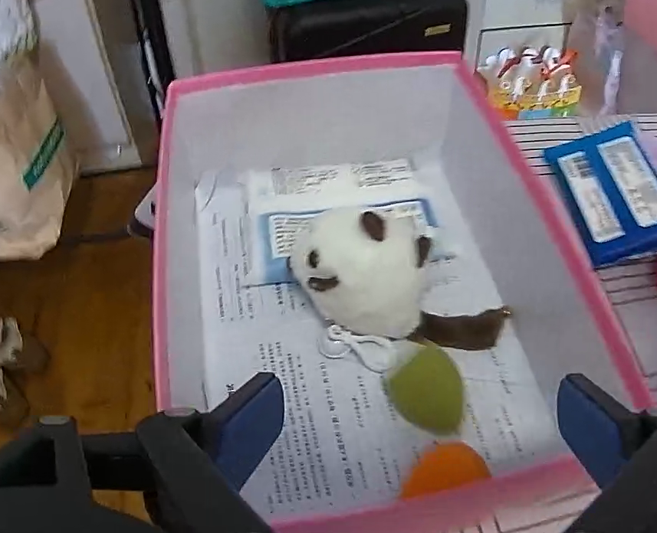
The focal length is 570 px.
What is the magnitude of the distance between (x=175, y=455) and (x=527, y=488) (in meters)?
0.164

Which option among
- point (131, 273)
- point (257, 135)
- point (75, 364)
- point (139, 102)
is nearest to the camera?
point (257, 135)

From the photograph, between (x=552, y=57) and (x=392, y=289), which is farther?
(x=552, y=57)

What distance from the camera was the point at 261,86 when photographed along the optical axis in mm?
371

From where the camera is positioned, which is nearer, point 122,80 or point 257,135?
point 257,135

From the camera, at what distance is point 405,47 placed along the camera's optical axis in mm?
972

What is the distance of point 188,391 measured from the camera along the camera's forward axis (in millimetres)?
280

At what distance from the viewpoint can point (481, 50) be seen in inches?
50.27

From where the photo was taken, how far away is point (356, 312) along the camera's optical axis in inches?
12.81

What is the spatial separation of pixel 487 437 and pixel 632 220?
206 mm

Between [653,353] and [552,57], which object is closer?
[653,353]

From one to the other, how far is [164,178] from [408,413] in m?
0.189

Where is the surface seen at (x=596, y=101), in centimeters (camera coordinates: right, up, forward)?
(65.3, 41.1, 125.9)

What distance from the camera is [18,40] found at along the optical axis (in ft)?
3.332

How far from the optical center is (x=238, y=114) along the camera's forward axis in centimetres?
38.5

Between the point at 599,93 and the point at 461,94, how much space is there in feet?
3.524

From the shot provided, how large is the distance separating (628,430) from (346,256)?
221 millimetres

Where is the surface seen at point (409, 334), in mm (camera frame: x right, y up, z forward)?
(50, -42, 354)

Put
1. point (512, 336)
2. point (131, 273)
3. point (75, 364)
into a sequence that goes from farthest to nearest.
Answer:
1. point (131, 273)
2. point (75, 364)
3. point (512, 336)

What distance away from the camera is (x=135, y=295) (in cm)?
120.0

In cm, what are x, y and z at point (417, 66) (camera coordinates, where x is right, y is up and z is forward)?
(5.9, 13.9, 37.7)

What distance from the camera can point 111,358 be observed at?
3.657 feet

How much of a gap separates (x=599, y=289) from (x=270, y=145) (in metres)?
0.254
